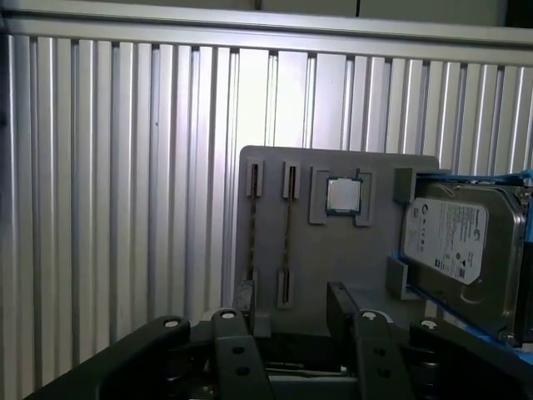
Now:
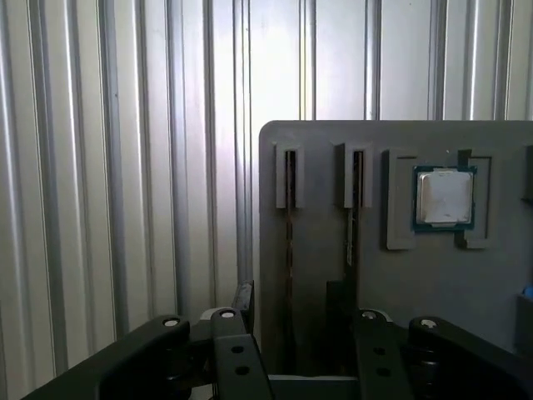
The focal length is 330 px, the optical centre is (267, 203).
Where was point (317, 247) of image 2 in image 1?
[270, 220]
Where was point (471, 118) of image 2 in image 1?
[365, 150]
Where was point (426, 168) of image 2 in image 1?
[334, 178]
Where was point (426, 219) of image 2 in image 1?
[333, 207]
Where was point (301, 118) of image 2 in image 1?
[265, 145]
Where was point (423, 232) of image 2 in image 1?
[331, 215]
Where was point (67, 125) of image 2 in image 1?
[127, 140]
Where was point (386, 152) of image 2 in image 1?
[311, 167]
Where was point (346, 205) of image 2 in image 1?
[284, 196]
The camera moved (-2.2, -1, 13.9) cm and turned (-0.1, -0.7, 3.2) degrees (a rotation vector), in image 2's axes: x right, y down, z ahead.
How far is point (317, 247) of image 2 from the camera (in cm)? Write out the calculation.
Same point in image 1: (270, 220)
Lens distortion: small
With the camera's turn undone = (270, 220) rotated by (0.1, 0.7, -3.2) degrees = (275, 219)
Disparity in x = 275 − 317 = -42 px
Pixels from centre = 275 − 267 = 8 px
Depth = (focal length × move right − pixels from centre × move ahead) / disparity = (330 × (-2.2) − 8 × 13.9) / (-42) = (-726 − 111.2) / (-42) = -837.2 / (-42) = 19.9 cm
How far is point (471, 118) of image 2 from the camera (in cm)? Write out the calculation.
Same point in image 1: (365, 150)
Lens distortion: small
With the camera's turn undone = (365, 150) rotated by (0.1, 0.7, -3.2) degrees = (366, 144)
Disparity in x = 366 − 471 = -105 px
Pixels from centre = 366 − 267 = 99 px
Depth = (focal length × move right − pixels from centre × move ahead) / disparity = (330 × (-2.2) − 99 × 13.9) / (-105) = (-726 − 1376.1) / (-105) = -2102.1 / (-105) = 20.0 cm
